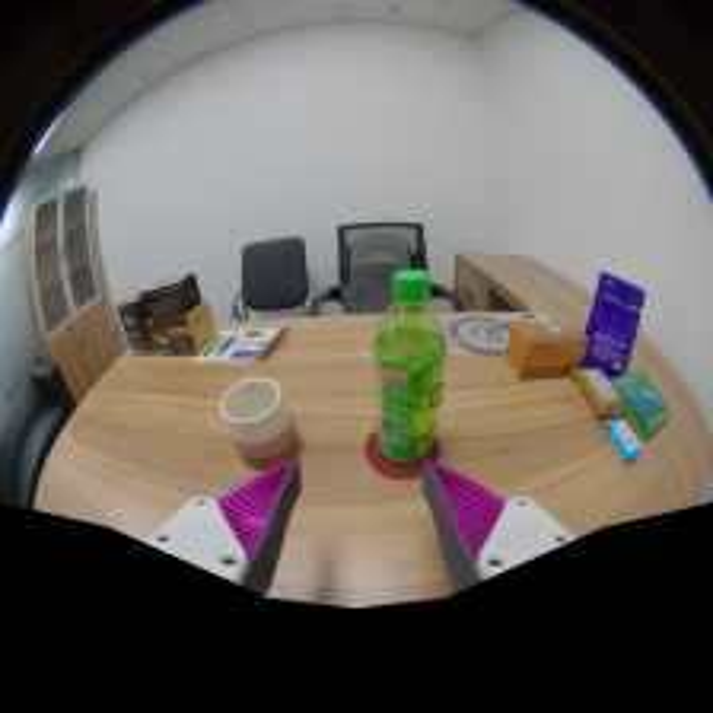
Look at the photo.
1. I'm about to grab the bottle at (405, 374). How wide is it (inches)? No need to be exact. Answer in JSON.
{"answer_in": 2}
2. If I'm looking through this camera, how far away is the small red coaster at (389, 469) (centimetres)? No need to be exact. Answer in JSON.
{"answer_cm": 29}
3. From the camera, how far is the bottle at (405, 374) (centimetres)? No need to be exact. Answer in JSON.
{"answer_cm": 23}
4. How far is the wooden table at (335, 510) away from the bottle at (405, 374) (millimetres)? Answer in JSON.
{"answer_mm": 155}
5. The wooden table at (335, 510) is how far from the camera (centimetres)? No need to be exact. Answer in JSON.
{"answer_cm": 25}
